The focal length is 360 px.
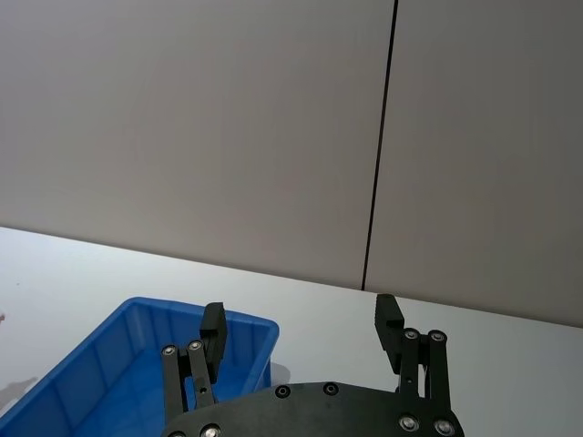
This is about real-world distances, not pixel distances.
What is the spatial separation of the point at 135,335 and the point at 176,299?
11.2cm

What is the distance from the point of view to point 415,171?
0.456 meters

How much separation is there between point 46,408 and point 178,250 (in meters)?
0.337

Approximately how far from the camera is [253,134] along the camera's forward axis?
497 mm

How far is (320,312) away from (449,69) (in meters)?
0.341

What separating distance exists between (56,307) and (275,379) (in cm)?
32.6

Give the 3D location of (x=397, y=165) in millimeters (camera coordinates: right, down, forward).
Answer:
(138, -69, 459)

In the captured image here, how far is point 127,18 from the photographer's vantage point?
47.9cm

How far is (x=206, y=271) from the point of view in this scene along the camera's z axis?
1.898ft

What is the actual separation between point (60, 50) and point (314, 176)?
16.53 inches

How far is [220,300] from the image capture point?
0.514 m

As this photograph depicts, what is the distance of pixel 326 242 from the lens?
1.755 feet

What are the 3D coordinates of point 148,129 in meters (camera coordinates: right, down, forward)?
(-0.215, -0.135, 0.540)

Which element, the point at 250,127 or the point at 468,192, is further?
the point at 250,127

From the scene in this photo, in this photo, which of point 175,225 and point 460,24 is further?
point 175,225

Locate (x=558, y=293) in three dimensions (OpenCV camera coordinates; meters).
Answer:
(0.352, 0.098, 0.465)

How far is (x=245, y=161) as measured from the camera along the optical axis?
51.7 centimetres

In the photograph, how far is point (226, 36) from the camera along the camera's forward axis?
454 millimetres

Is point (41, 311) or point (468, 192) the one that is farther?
point (41, 311)

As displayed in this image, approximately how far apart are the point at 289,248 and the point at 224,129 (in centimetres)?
20.0

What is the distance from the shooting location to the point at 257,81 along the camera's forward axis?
46.6 centimetres

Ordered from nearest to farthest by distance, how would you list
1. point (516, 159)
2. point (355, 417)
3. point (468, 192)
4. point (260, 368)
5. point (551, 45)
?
point (355, 417)
point (260, 368)
point (551, 45)
point (516, 159)
point (468, 192)

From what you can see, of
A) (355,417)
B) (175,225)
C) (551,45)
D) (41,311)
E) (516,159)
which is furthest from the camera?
(175,225)
